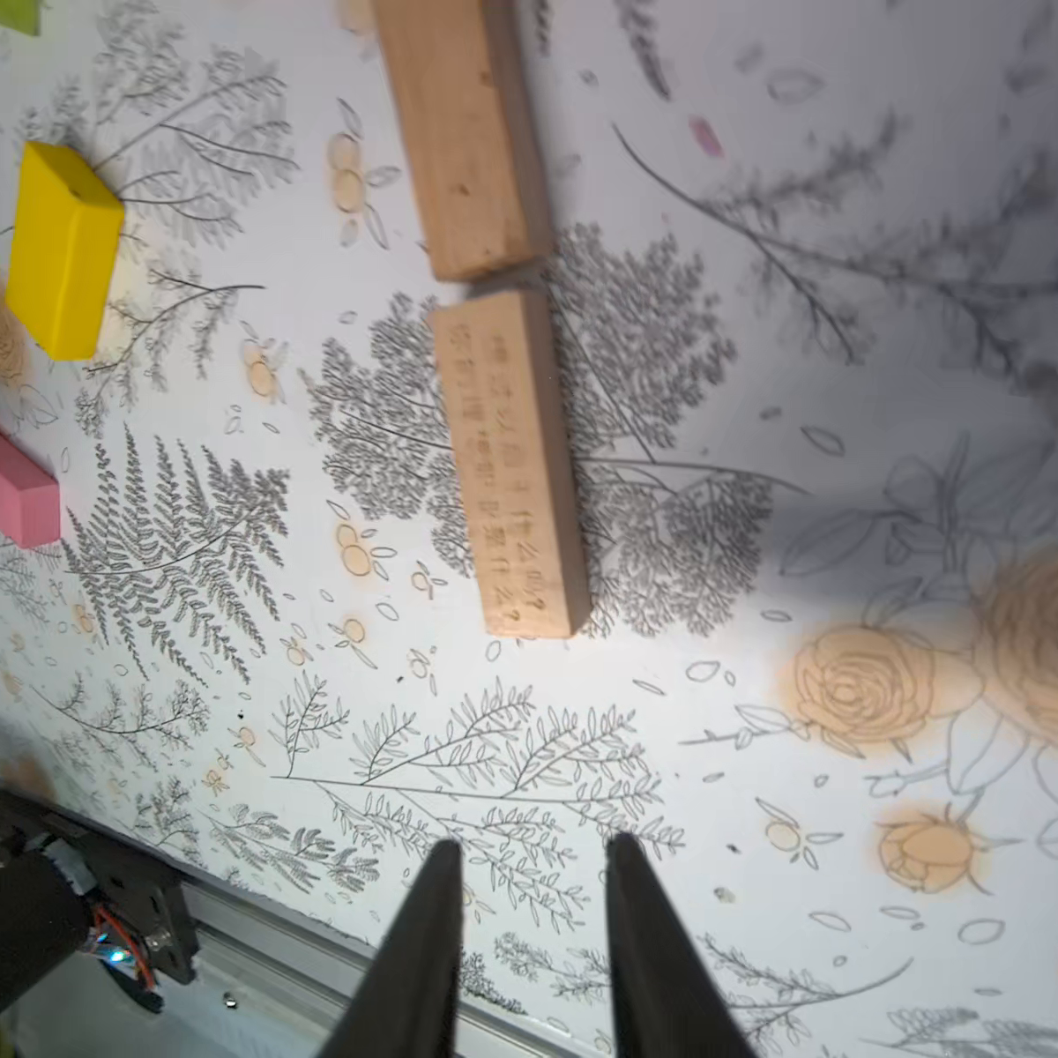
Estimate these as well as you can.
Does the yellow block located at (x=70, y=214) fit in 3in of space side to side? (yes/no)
yes
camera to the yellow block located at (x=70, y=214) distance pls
18.2cm
